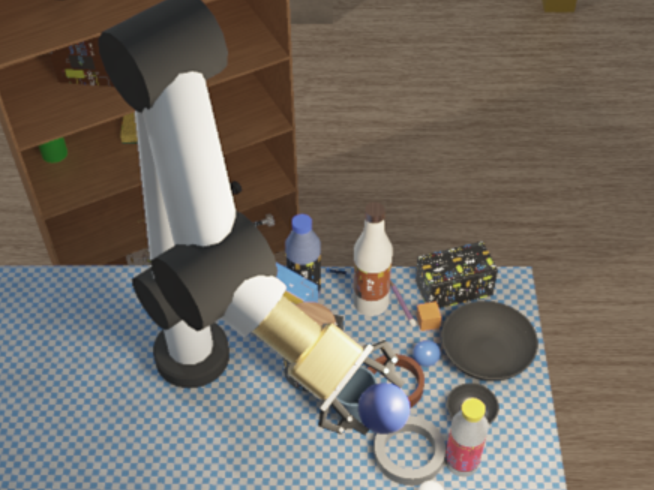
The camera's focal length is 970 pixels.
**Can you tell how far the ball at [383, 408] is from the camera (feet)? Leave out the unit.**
3.4

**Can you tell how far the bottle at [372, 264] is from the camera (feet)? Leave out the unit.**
5.0

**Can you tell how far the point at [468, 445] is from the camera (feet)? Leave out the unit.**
4.4

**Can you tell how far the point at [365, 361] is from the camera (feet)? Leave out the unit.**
3.5

